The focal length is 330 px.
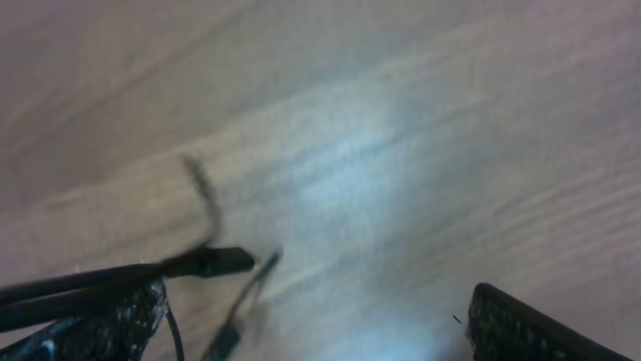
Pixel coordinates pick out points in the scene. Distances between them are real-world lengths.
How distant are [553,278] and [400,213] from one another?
5.43 inches

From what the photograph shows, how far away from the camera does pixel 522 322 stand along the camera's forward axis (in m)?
0.072

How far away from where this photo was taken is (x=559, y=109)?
0.934 ft

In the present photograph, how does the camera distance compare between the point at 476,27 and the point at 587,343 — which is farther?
the point at 476,27

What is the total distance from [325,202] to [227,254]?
0.360 ft

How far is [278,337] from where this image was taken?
0.307 meters

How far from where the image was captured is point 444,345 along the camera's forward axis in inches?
11.15

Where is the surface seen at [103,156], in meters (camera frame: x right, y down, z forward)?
(-0.234, -0.024, 0.353)

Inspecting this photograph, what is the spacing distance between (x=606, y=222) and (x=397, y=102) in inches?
8.01

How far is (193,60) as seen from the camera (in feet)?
1.135

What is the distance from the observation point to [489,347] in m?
0.086

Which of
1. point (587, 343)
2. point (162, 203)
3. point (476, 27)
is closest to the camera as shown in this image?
point (587, 343)

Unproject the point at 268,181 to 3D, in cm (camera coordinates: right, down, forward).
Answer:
(-4.8, 0.2, 32.1)

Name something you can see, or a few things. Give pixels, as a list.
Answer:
- cable plug (216, 263)

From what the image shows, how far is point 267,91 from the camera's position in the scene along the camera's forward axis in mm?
330

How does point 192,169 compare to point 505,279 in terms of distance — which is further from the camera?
point 192,169

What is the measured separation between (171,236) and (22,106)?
9.68 inches

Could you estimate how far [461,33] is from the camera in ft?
0.998
